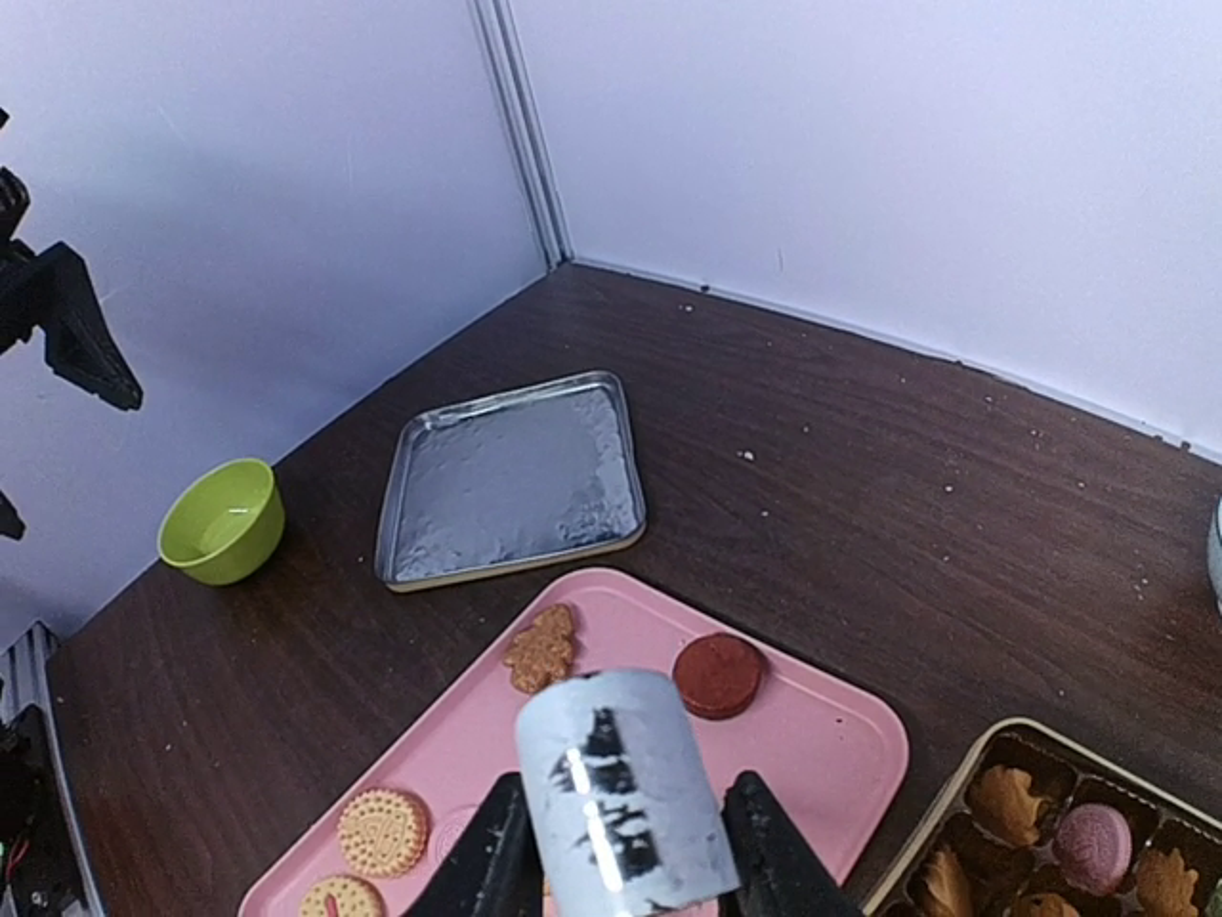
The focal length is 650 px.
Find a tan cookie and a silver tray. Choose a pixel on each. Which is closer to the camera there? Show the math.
Tan cookie: at (384, 822), depth ≈ 27.5 cm
Silver tray: at (520, 478), depth ≈ 46.3 cm
Compare the depths: 27.5 < 46.3
Closer to the camera: tan cookie
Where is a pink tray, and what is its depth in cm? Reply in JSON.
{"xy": [825, 744], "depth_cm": 27.8}
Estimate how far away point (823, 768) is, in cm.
26.8
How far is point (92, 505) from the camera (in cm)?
44.9
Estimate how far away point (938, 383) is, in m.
0.459
